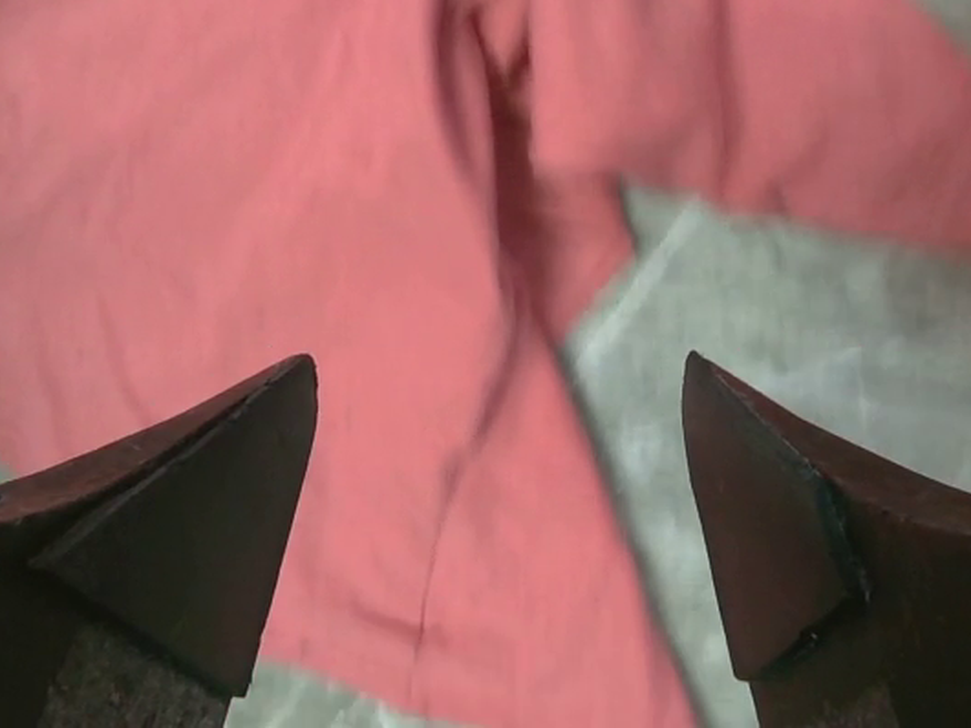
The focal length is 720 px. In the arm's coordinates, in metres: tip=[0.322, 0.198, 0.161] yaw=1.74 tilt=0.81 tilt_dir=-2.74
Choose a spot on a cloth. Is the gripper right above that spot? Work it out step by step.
Cloth: pixel (260, 107)
Going straight down, the gripper lands at: (599, 297)
Error right in the image ≈ -0.150 m
Error up in the image ≈ 0.081 m
Image right, in the arm's axes = (cos(yaw), sin(yaw)) = (cos(1.74), sin(1.74)) = (-0.168, 0.986)
Image up, in the arm's axes = (-sin(yaw), cos(yaw)) = (-0.986, -0.168)
Move = error right × image right + error up × image up = -0.150 × (-0.168, 0.986) + 0.081 × (-0.986, -0.168) = (-0.055, -0.162) m
Target = tip + move = (0.322, 0.198) + (-0.055, -0.162) = (0.267, 0.036) m
Distance to move = √((-0.055)² + (-0.162)²) = 0.171 m
Lined up (within 0.02 m)? 0.171 ≥ 0.02, so no
